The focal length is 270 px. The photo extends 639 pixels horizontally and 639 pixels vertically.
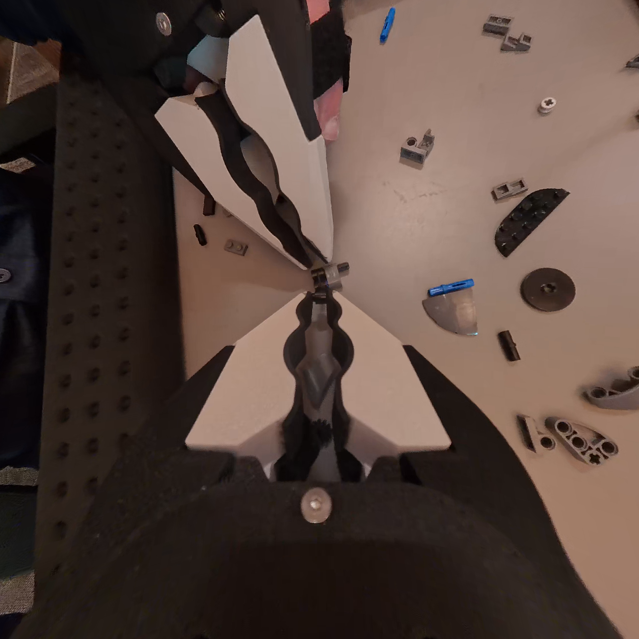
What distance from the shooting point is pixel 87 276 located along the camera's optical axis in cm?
18.9

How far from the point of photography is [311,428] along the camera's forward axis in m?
0.154

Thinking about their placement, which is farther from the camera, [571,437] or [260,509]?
[571,437]

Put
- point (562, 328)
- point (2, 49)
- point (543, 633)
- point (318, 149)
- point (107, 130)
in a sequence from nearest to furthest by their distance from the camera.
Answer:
1. point (543, 633)
2. point (318, 149)
3. point (562, 328)
4. point (107, 130)
5. point (2, 49)

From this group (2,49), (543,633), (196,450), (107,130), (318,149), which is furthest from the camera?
(2,49)

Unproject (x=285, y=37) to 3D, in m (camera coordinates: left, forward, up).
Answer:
(0.012, 0.094, 0.099)

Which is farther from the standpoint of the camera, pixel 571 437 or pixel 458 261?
pixel 458 261

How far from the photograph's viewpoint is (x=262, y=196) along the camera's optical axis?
0.143 metres

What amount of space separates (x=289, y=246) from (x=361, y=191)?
0.068 m

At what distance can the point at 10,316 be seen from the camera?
8.75 inches

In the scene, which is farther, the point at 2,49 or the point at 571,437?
the point at 2,49

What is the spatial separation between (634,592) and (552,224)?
174 millimetres

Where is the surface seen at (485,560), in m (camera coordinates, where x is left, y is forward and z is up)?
(-0.027, 0.043, -0.039)

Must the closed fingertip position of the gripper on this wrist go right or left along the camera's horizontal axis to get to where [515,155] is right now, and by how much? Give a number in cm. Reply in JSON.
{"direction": "right", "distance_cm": 11.8}

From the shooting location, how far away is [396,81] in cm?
19.0

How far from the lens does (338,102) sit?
0.139m

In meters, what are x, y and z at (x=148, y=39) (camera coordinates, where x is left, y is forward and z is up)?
(0.065, 0.102, 0.107)

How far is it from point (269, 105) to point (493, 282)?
14.2 centimetres

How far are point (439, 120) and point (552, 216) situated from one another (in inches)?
3.70

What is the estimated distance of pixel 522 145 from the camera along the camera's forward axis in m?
0.162

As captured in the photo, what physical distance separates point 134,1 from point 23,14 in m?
0.260

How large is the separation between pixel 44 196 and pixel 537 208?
1.499 feet

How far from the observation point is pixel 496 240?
15.3 centimetres

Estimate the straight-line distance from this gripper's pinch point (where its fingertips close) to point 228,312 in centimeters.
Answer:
7.1

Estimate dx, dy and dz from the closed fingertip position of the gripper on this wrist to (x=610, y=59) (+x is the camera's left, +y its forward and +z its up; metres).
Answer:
(-0.173, 0.008, 0.141)

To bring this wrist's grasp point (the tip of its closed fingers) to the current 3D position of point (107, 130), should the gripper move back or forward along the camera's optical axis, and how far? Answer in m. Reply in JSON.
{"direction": "forward", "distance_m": 0.061}

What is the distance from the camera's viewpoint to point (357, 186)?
181 mm
